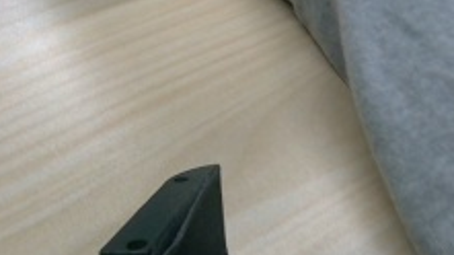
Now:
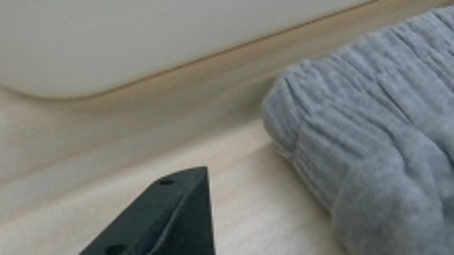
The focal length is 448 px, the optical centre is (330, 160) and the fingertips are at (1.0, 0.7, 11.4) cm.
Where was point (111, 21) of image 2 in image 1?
out of view
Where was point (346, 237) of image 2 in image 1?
[303, 9]
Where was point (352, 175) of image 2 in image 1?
out of view
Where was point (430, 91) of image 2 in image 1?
out of view
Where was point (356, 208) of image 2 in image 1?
out of view
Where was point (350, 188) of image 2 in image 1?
out of view
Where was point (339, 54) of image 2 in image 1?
out of view
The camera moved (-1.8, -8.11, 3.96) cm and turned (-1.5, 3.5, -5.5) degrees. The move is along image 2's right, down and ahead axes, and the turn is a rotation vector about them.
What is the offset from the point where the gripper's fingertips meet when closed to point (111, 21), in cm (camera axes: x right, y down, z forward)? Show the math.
In image 1: out of view, so can't triangulate
Depth by eye ≈ 13.1 cm
Right of the camera = (x - centre x) * depth / focal length = (111 - 330) * 13.1 / 448 = -6.4 cm
Down from the camera = (y - centre y) * depth / focal length = (21 - 160) * 13.1 / 448 = -4.1 cm
Offset = (right, down, depth) - fingertips = (-6.4, -4.1, 13.1) - (1.0, 0.7, 11.4) = (-7.4, -4.8, 1.7) cm
Is that point where the fingertips would close? no
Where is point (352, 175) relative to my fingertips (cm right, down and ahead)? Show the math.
In image 1: out of view, so can't triangulate
Depth by eye ≈ 11.1 cm
Right of the camera = (x - centre x) * depth / focal length = (352 - 330) * 11.1 / 448 = 0.5 cm
Down from the camera = (y - centre y) * depth / focal length = (175 - 160) * 11.1 / 448 = 0.4 cm
Offset = (right, down, depth) - fingertips = (0.5, 0.4, 11.1) - (1.0, 0.7, 11.4) = (-0.5, -0.3, -0.3) cm
Is that point where the fingertips would close? yes
